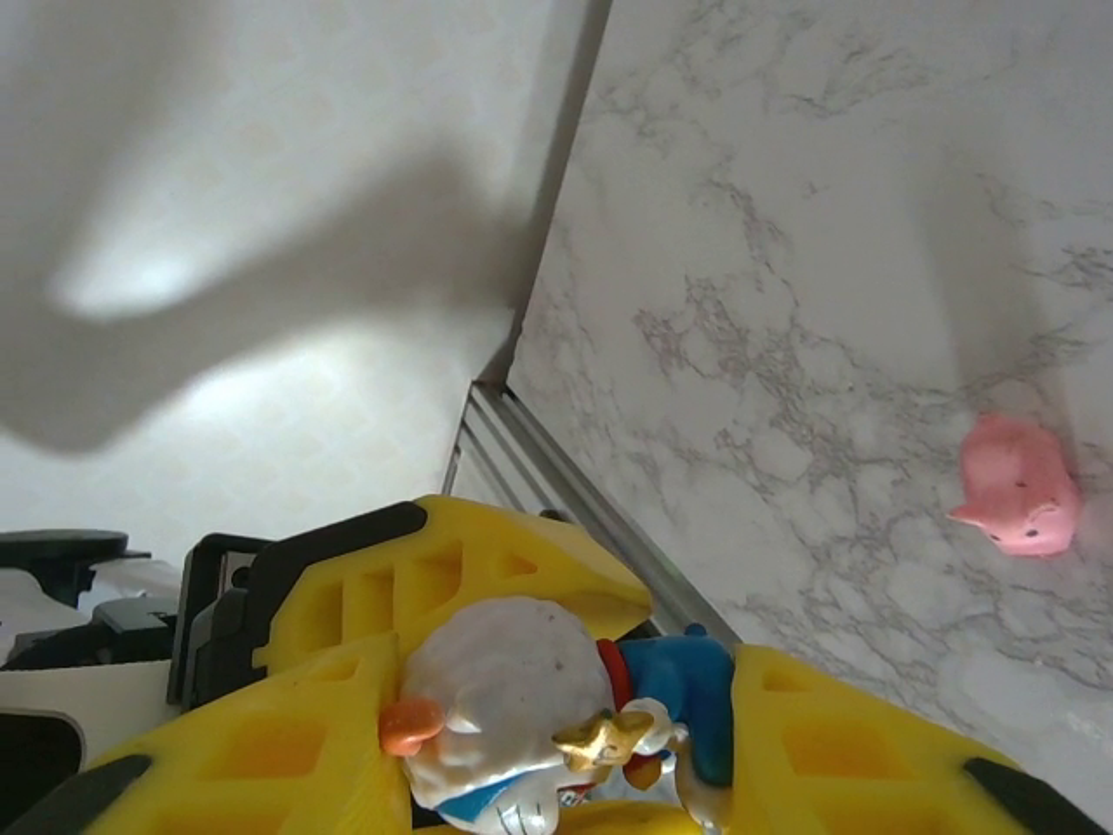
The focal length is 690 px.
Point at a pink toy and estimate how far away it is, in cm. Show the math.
Pixel: (1021, 494)
Endpoints: (1000, 549), (1036, 426)
Span in the image = sqrt((1036 - 1000)**2 + (549 - 426)**2) = 128 px
Actual span ~ 4.2 cm
Depth = focal length * actual span / span in the image = 690 * 4.2 / 128 = 22.6 cm
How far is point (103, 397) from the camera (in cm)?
56.1
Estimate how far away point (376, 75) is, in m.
0.54
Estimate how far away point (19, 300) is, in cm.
50.6
